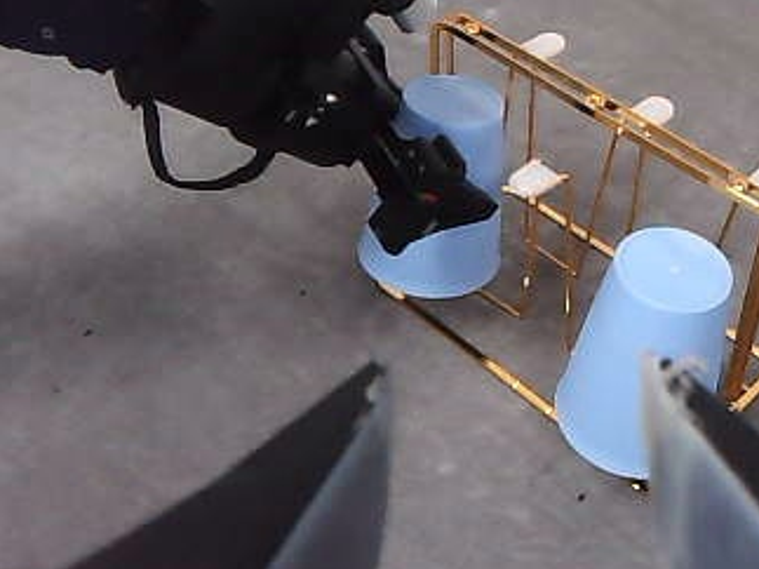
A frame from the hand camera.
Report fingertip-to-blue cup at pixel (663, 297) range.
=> 34.3 cm, roughly.
